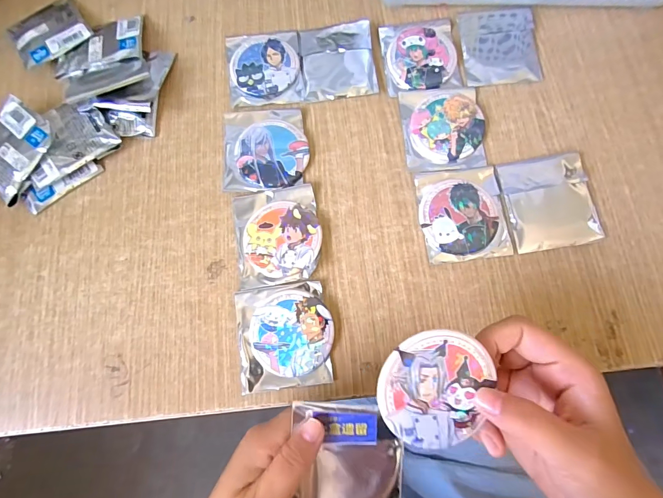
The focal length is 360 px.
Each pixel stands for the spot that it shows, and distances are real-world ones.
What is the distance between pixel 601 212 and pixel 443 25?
22.4cm

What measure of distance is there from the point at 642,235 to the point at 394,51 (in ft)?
0.87

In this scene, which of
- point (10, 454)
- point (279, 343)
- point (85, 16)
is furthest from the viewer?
point (10, 454)

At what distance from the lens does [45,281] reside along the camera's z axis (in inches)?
11.59

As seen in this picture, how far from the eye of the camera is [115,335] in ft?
0.93

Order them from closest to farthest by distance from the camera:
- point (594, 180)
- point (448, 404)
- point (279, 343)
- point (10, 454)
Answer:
point (448, 404) < point (279, 343) < point (594, 180) < point (10, 454)

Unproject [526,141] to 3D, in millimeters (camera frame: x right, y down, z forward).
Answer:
(172, -95, 317)

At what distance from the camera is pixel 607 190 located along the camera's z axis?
30.4cm

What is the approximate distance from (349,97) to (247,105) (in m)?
0.09

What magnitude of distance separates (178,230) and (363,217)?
156 millimetres

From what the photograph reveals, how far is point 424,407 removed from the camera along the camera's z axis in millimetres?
186

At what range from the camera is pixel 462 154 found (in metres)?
0.31

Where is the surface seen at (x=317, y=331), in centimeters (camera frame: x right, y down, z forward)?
(-1.0, 6.3, 27.2)

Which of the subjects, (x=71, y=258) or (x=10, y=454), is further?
(x=10, y=454)

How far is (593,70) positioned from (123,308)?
18.37 inches

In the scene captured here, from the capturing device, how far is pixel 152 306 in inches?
11.33

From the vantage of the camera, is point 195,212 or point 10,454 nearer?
point 195,212

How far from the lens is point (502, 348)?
196mm

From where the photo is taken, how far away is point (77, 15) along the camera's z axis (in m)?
0.35

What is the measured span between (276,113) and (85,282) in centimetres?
21.5

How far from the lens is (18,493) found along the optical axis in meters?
0.91

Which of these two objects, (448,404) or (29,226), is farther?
(29,226)

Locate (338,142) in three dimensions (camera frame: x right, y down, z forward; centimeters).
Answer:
(0.6, -9.5, 32.0)
